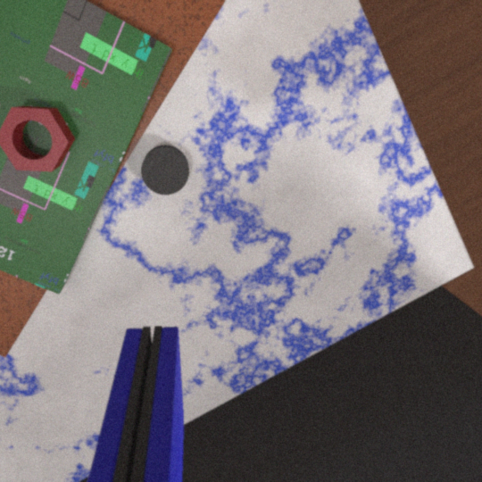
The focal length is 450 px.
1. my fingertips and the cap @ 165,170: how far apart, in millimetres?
Around 236 mm
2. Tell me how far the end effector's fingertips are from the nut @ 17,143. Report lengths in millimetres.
Around 242 mm
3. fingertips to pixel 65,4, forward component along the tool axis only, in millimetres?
Around 235 mm
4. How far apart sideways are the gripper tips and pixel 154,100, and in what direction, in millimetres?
19 mm to the left
